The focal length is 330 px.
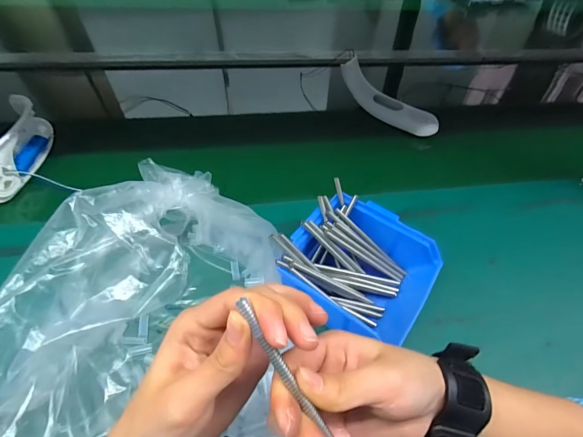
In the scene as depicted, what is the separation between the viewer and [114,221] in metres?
0.28

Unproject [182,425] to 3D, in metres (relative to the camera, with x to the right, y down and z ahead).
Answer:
(-0.050, 0.097, 0.161)

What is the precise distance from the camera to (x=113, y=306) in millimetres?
277

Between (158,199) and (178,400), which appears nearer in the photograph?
(178,400)

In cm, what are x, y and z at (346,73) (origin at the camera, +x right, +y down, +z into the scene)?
(10.1, -26.2, 59.2)

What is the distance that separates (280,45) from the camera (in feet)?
4.74

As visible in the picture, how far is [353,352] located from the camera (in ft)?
0.65

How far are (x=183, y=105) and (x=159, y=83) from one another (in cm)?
14.9

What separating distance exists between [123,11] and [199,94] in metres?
0.44

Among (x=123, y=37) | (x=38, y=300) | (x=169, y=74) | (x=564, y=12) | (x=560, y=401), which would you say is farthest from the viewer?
(x=169, y=74)

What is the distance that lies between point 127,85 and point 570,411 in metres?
1.88

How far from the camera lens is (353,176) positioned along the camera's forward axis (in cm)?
132.6

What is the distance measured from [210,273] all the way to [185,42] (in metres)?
1.52

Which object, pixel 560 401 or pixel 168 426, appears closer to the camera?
pixel 168 426

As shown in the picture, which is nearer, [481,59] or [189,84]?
[481,59]

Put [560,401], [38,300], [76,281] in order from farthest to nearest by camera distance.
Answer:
[76,281] → [38,300] → [560,401]

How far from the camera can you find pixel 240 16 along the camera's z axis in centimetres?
143.2

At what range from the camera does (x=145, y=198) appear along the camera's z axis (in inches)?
12.31

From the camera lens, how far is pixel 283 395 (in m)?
0.16

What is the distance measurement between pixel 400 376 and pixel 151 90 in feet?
5.96

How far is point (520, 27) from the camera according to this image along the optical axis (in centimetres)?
132.5

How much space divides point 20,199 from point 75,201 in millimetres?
248

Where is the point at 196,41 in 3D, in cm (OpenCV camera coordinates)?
(-42.8, -81.7, 157.5)
